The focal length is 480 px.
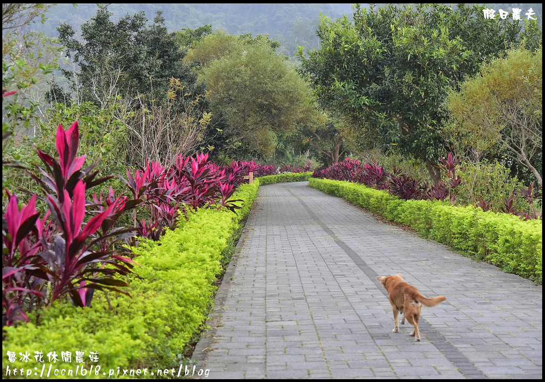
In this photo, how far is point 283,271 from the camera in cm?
789

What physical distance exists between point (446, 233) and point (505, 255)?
8.98 ft

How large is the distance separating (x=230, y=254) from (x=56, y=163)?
5.43 m

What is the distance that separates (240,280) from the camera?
7269 mm

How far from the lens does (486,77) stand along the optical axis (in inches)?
428

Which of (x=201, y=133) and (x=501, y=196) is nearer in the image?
(x=501, y=196)

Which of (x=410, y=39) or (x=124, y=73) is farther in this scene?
(x=124, y=73)

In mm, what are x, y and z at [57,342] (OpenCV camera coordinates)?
(-1191, 837, 2667)

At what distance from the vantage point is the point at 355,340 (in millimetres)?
4605

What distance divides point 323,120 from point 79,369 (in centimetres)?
3010

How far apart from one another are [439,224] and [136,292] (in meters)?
8.30

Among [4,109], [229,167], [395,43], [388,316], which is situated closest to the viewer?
[4,109]

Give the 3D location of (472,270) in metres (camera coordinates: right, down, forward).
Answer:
(3.28, 1.30, 7.91)

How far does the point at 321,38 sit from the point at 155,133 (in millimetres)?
6100

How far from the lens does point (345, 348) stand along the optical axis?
438 cm

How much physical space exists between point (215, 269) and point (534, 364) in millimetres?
3355

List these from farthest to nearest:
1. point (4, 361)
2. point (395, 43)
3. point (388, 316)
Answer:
point (395, 43) → point (388, 316) → point (4, 361)

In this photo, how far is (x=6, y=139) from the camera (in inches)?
179

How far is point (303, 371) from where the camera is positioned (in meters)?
3.85

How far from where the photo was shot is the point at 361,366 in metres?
3.96

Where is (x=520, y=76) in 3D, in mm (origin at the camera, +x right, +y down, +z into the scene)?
(5243, -2418, 10207)

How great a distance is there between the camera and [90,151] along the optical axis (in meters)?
7.73

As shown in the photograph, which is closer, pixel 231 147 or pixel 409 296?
pixel 409 296
